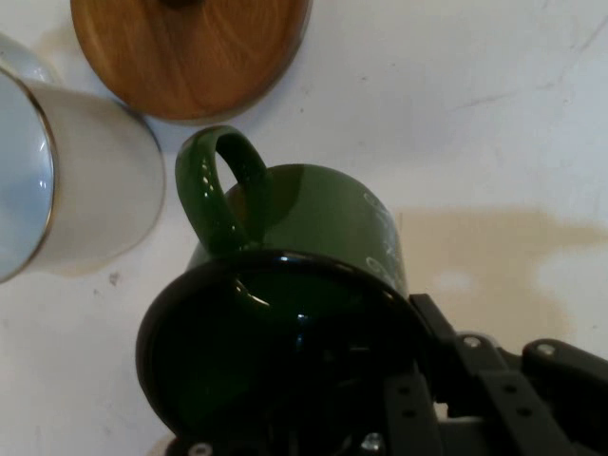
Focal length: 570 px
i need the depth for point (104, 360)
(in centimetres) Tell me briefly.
About 37.9 cm from the camera.

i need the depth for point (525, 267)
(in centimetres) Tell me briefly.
About 29.1 cm from the camera.

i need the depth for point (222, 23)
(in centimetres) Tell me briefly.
About 32.9 cm from the camera.

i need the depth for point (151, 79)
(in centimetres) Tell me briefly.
About 34.6 cm from the camera.

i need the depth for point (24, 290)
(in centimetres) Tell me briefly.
About 39.9 cm from the camera.

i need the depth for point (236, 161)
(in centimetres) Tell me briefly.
About 18.4 cm from the camera.

